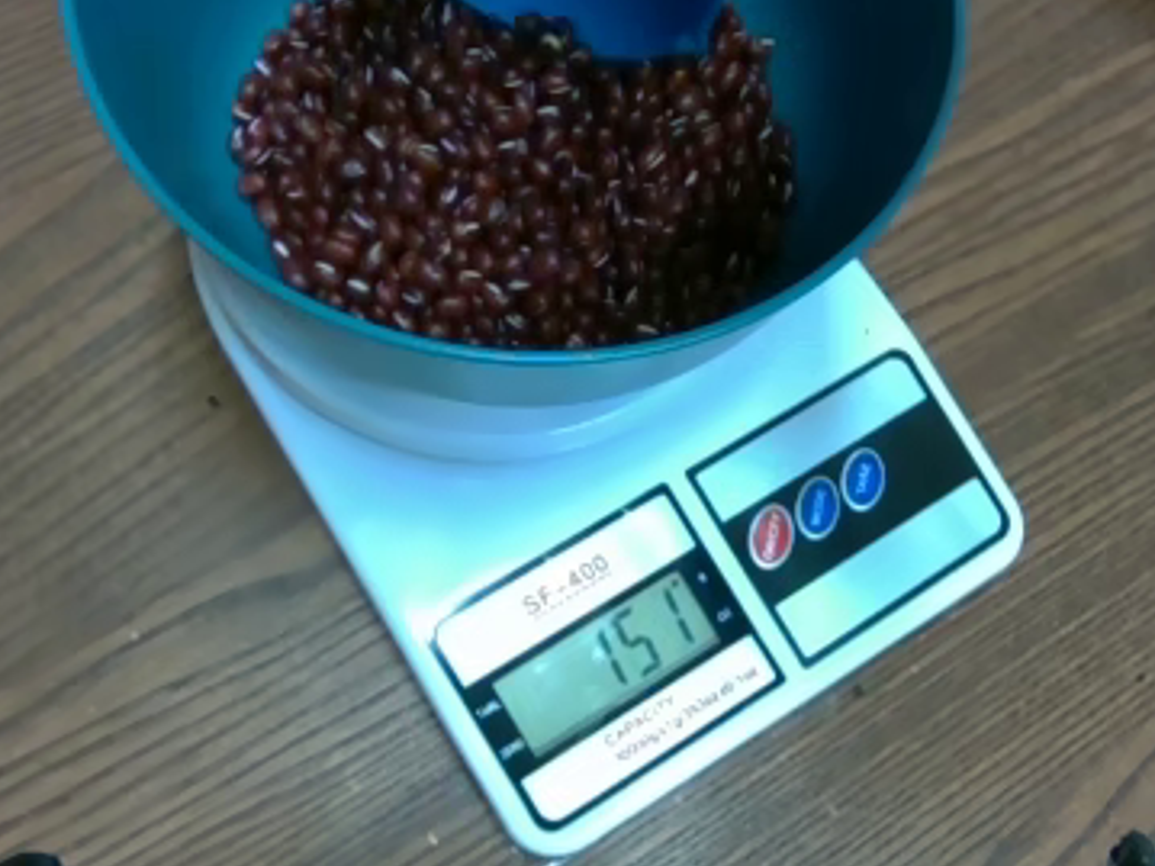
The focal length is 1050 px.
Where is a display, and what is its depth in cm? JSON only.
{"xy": [638, 642], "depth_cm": 24.7}
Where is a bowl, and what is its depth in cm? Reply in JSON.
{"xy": [165, 24], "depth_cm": 21.1}
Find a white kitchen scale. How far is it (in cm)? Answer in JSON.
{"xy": [702, 532], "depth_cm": 25.4}
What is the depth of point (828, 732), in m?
0.26
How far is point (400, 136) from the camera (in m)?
0.23
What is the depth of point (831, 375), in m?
0.27
